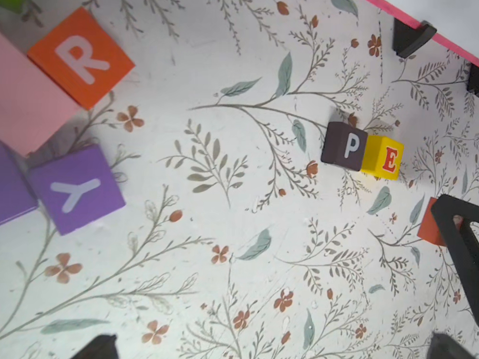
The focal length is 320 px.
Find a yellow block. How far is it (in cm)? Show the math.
Pixel: (384, 153)
Edge pixels: (379, 177), (386, 136)
Apparent size = √((386 − 379)² + (177 − 136)²) = 42 px
Actual size ≈ 3.1 cm
Distance = focal length × actual size ÷ apparent size = 320 × 3.1 ÷ 42 = 23.6 cm
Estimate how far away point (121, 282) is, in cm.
17.4
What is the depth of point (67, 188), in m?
0.14
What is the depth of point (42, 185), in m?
0.14
